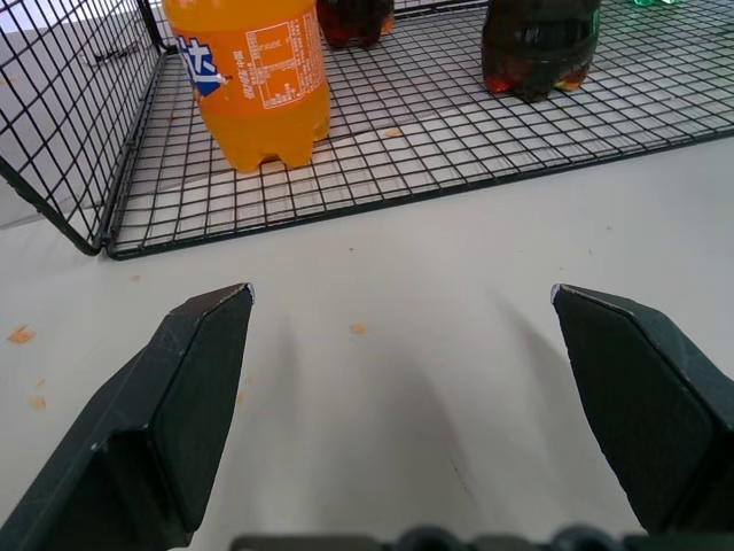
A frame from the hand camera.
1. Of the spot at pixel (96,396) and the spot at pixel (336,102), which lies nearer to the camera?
The spot at pixel (96,396).
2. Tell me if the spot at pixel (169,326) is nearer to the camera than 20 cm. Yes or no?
Yes.
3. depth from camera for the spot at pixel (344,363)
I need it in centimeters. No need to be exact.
14 cm.
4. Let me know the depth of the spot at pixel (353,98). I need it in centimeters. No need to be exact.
29 cm.
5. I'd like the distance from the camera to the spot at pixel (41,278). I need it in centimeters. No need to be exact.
19 cm.
